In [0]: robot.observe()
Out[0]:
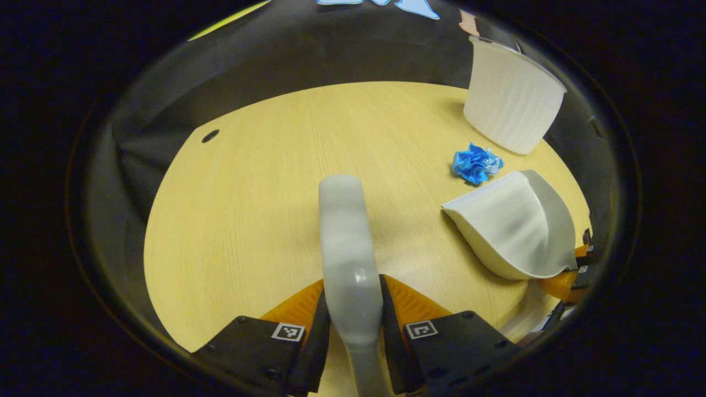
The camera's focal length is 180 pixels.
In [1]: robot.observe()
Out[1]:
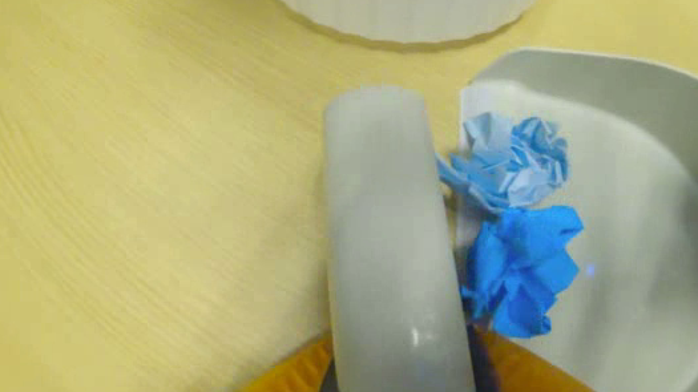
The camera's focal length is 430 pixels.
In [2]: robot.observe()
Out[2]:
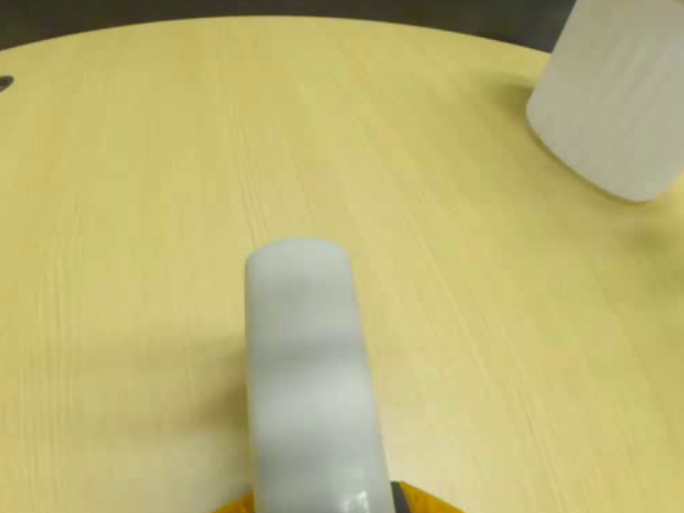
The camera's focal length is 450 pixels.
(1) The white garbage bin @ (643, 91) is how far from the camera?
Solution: Roughly 319 mm
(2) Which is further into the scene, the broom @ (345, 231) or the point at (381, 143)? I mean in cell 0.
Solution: The point at (381, 143)
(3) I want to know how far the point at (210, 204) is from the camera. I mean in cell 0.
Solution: Roughly 201 mm
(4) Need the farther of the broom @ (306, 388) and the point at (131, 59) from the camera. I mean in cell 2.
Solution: The point at (131, 59)
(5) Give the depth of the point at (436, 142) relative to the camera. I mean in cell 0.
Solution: Roughly 251 mm
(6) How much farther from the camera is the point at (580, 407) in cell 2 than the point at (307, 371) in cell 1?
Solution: 140 mm
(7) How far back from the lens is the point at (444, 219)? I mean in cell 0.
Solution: Roughly 179 mm
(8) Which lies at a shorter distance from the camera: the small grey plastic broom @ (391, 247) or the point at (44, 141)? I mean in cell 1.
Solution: The small grey plastic broom @ (391, 247)
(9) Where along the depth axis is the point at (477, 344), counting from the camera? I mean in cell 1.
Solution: Roughly 127 mm
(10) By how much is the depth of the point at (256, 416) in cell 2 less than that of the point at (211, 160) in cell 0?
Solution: 136 mm
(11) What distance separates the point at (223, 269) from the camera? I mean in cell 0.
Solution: Roughly 152 mm
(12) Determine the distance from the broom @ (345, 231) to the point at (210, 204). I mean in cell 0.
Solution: Roughly 224 mm
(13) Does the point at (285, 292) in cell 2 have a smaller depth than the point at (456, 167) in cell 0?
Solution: Yep
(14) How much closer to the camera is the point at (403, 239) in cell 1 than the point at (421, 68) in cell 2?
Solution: 392 mm
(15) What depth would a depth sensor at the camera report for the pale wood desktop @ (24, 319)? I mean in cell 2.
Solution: Roughly 226 mm
